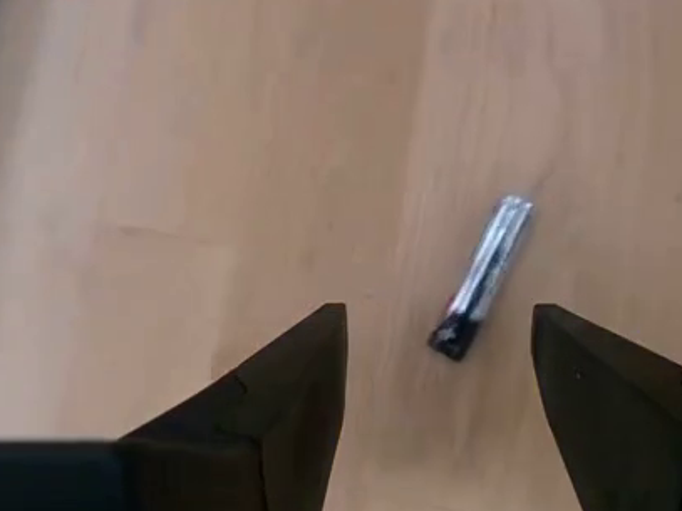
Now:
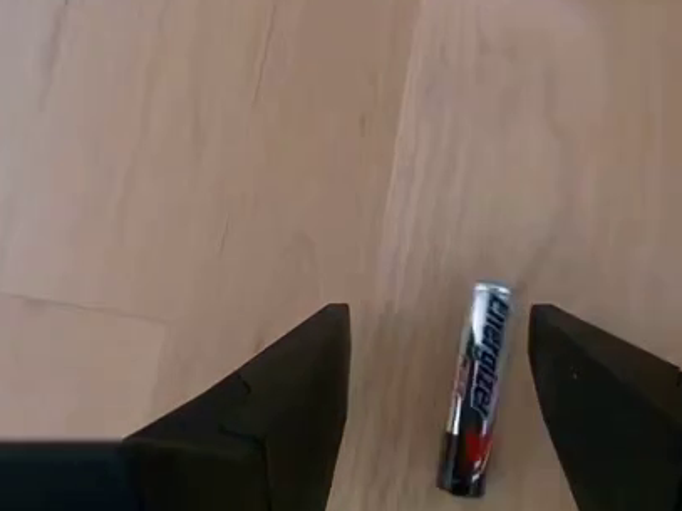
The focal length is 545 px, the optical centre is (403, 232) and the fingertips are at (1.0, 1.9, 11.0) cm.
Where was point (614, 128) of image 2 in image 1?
[611, 70]
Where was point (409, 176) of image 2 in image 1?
[432, 117]
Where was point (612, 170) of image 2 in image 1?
[609, 104]
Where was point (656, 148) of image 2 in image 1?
[648, 85]
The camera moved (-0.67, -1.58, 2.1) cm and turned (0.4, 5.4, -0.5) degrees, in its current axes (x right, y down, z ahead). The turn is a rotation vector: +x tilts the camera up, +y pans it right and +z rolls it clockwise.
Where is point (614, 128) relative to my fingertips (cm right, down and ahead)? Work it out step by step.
In image 1: (611, 70)
Lens distortion: small
Without the rotation = (611, 70) rotated by (-0.4, -5.4, 0.5) degrees = (555, 81)
Shift in x = 555 − 614 = -59 px
Pixels from centre = 555 − 403 = 152 px
Depth = (focal length × move right − pixels from centre × move ahead) ÷ shift = (545 × (-0.67) − 152 × 2.1) ÷ (-59) = (-365.15 − 319.2) ÷ (-59) = -684.35 ÷ (-59) = 11.6 cm
Right of the camera = (x − centre x) × depth ÷ focal length = (614 − 403) × 11.6 ÷ 545 = 4.5 cm
Down from the camera = (y − centre y) × depth ÷ focal length = (128 − 232) × 11.6 ÷ 545 = -2.2 cm
Offset = (right, down, depth) − fingertips = (4.5, -2.2, 11.6) − (1.0, 1.9, 11.0) = (3.5, -4.1, 0.6) cm
Between the fingers? no
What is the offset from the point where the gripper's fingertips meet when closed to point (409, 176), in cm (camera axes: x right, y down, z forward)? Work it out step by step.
In image 1: (432, 117)
Lens distortion: small
Without the rotation = (432, 117) rotated by (-0.4, -5.4, 0.5) degrees = (382, 121)
Shift in y = 121 − 176 = -55 px
Pixels from centre = 121 − 232 = -111 px
Depth = (focal length × move down − pixels from centre × move ahead) ÷ shift = (545 × (-1.58) − (-111) × 2.1) ÷ (-55) = (-861.1 − (-233.1)) ÷ (-55) = -628 ÷ (-55) = 11.4 cm
Right of the camera = (x − centre x) × depth ÷ focal length = (409 − 403) × 11.4 ÷ 545 = 0.1 cm
Down from the camera = (y − centre y) × depth ÷ focal length = (176 − 232) × 11.4 ÷ 545 = -1.2 cm
Offset = (right, down, depth) − fingertips = (0.1, -1.2, 11.4) − (1.0, 1.9, 11.0) = (-0.9, -3.1, 0.4) cm
Between the fingers? no
